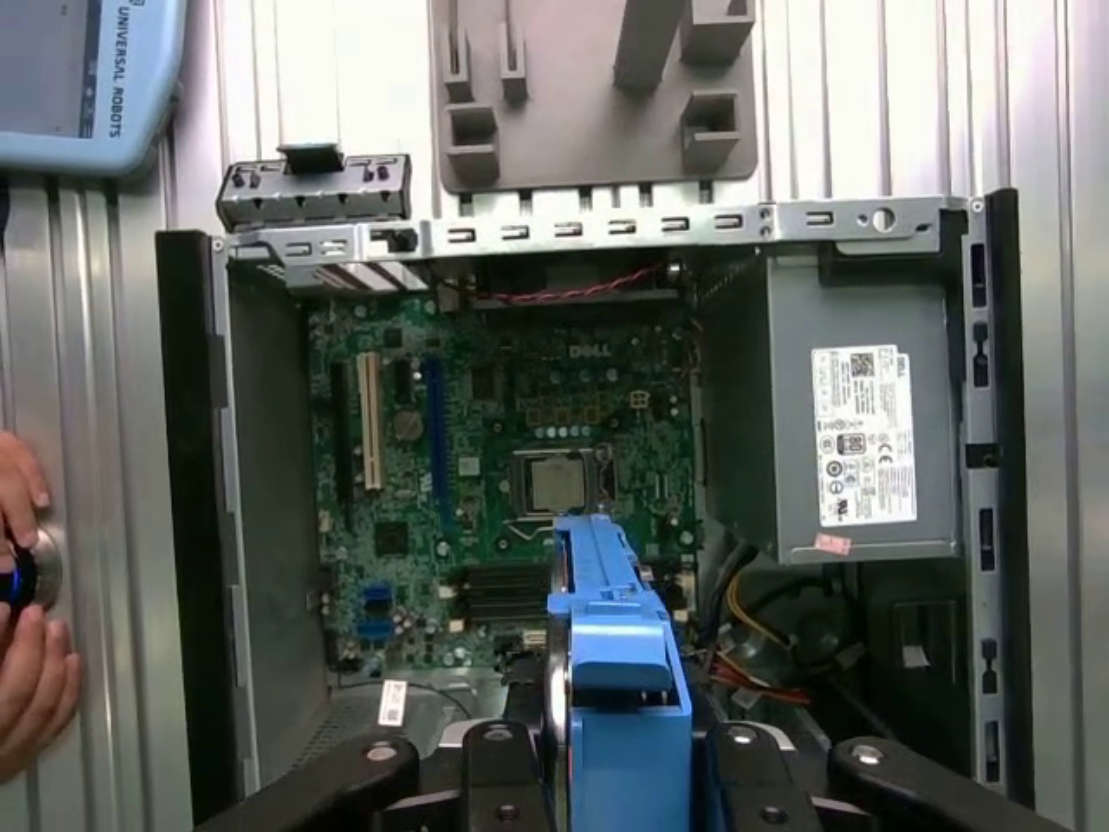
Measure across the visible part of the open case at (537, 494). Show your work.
Real size ≈ 35.6 cm
Edge pixels: (175, 509), (1023, 475)
Size in the image = √((1023 - 175)² + (509 - 475)²) = 849 px
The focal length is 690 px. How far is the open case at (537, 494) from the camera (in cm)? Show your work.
Distance from the camera = focal length · real size / size in the image = 690 · 35.6 / 849 = 28.9 cm
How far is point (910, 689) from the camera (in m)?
0.371
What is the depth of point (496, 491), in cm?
44.3
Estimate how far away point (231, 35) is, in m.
0.452
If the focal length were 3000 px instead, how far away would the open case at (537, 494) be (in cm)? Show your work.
Distance from the camera = focal length · real size / size in the image = 3000 · 35.6 / 849 = 125.8 cm
